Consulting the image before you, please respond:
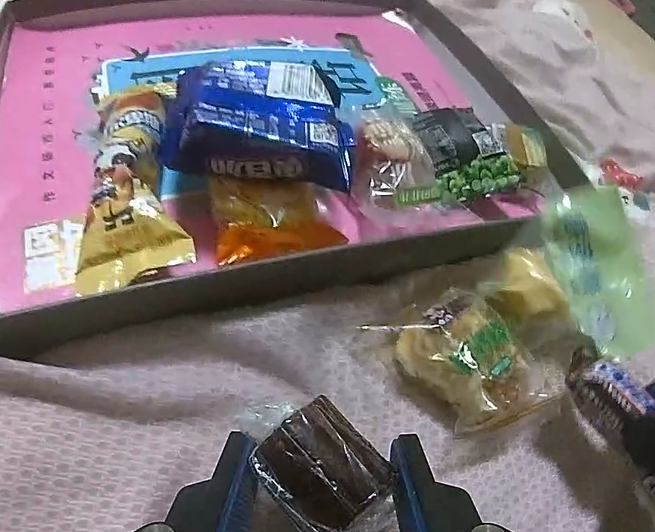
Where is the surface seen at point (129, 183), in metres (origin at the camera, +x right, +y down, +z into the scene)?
(-0.065, -0.029, 0.146)

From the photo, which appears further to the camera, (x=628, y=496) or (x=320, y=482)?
(x=628, y=496)

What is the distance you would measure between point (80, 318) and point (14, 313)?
2.1 centimetres

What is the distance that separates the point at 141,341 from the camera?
14.2cm

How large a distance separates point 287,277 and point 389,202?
6.0 centimetres

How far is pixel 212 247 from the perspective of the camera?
0.542 feet

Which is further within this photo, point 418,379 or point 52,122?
point 52,122

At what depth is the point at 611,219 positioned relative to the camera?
0.17 meters

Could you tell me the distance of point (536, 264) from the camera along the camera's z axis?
185mm

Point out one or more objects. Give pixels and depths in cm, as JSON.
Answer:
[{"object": "blue foil biscuit pack", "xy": [254, 124], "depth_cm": 15.4}, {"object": "pink printed liner", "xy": [188, 245], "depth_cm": 14.3}]

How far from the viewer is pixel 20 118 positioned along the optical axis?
188 millimetres

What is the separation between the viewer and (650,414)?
12.5 cm

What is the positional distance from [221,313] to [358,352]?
52 millimetres

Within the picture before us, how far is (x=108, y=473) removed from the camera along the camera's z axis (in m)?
0.12

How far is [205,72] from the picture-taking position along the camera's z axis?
16.6 cm

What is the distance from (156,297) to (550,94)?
34.9cm

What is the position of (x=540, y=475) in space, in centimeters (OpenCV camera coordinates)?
(8.6, 8.1, 16.0)

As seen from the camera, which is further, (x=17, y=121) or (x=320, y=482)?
(x=17, y=121)
